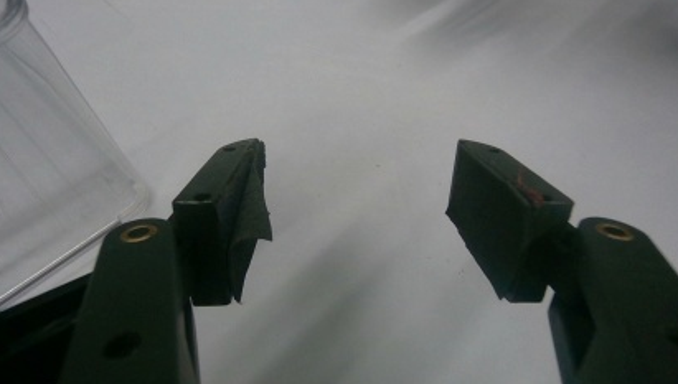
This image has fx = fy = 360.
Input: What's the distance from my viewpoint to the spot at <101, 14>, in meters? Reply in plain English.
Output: Relative to the camera, the spot at <101, 14> sits at a depth of 0.181 meters.
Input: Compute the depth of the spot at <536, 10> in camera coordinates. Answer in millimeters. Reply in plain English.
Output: In this image, the depth of the spot at <536, 10> is roughly 223 millimeters.
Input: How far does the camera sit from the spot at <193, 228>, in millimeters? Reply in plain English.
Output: From the lens, the spot at <193, 228> is about 74 millimeters away.
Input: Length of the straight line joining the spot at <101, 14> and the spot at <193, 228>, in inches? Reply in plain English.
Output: The direct distance between the spot at <101, 14> and the spot at <193, 228> works out to 6.7 inches.
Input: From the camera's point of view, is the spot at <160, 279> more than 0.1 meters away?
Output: no
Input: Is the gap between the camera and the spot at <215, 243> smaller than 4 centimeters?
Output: no
